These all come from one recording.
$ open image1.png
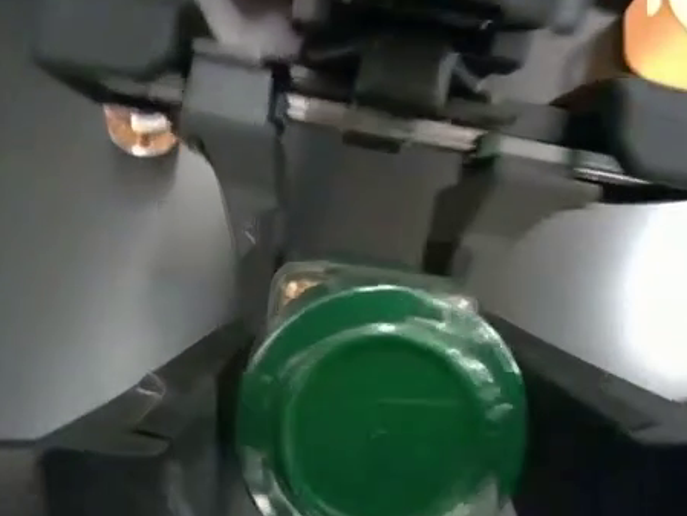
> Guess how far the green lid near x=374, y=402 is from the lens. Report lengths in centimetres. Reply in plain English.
7.5 cm or so.
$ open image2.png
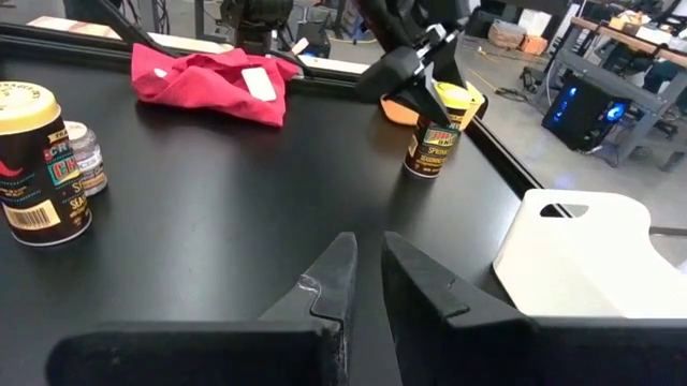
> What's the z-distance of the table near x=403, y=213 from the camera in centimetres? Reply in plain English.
Depth: 38.0 cm.
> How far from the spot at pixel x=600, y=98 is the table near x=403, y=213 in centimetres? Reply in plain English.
About 313.0 cm, straight-line.
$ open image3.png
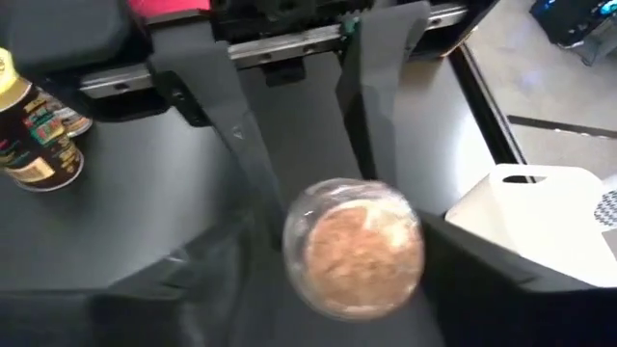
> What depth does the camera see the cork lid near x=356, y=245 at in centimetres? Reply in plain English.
Looks like 8.2 cm.
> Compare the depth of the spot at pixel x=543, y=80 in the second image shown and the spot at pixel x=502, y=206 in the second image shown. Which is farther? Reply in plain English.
Farther: the spot at pixel x=543, y=80 in the second image shown
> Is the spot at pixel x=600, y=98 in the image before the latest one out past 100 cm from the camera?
Yes
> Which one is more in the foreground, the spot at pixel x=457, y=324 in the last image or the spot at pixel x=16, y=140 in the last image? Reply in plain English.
That would be the spot at pixel x=457, y=324 in the last image.
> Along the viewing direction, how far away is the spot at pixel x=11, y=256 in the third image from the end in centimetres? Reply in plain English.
It's about 24.4 cm away.
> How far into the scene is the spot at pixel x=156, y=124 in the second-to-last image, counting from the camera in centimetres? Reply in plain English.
Somewhere near 41.7 cm.
